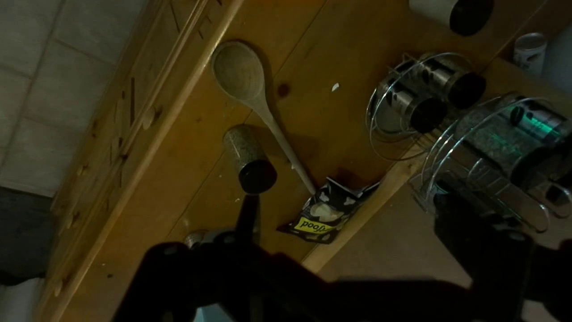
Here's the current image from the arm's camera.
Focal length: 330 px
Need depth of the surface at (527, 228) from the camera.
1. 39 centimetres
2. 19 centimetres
1
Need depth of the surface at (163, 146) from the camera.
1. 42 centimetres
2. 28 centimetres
1
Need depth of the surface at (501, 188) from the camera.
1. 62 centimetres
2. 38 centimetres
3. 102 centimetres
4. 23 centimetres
2
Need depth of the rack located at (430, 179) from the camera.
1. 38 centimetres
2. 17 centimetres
1
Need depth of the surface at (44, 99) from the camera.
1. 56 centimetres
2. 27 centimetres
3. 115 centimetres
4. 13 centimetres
3
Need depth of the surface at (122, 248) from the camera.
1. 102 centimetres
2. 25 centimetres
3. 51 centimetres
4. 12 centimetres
3
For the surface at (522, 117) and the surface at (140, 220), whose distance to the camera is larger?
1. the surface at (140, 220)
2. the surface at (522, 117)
1
